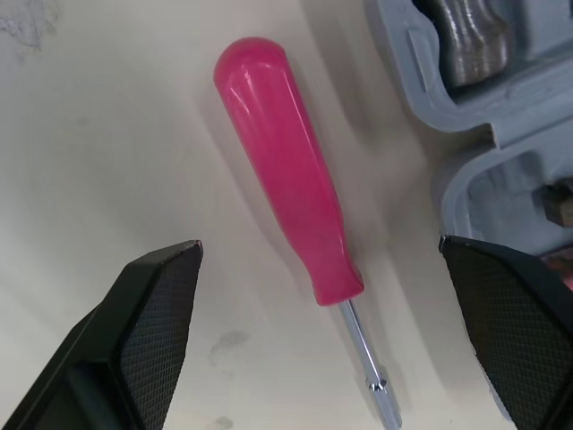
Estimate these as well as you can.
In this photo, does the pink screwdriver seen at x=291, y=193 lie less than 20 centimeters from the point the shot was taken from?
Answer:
Yes.
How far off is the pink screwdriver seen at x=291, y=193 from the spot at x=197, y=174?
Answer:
Roughly 3.6 centimeters.
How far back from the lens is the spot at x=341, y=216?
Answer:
Roughly 11.1 centimeters.
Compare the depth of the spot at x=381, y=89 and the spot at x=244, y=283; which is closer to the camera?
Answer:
The spot at x=381, y=89.
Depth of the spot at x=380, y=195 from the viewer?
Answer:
Roughly 12.1 centimeters.
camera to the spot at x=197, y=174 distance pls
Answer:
Roughly 11.7 centimeters.
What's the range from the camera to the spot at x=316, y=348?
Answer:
Roughly 15.1 centimeters.
